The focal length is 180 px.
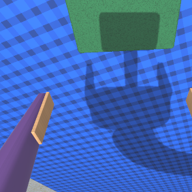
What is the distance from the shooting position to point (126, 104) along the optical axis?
0.28 m

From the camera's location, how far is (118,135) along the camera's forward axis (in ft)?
1.11

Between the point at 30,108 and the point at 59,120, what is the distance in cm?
23.2

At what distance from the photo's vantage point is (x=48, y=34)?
0.671ft

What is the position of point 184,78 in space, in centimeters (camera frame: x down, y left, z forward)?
(-2.3, -11.9, 22.7)

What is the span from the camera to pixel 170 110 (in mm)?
277

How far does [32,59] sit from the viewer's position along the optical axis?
0.23 metres

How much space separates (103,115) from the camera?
0.30m

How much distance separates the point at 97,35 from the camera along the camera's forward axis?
0.17 meters

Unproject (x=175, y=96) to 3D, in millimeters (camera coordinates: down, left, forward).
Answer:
(1, -117, 253)

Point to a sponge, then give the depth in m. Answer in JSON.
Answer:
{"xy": [124, 11], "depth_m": 0.148}

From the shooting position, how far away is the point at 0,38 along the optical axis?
215 millimetres
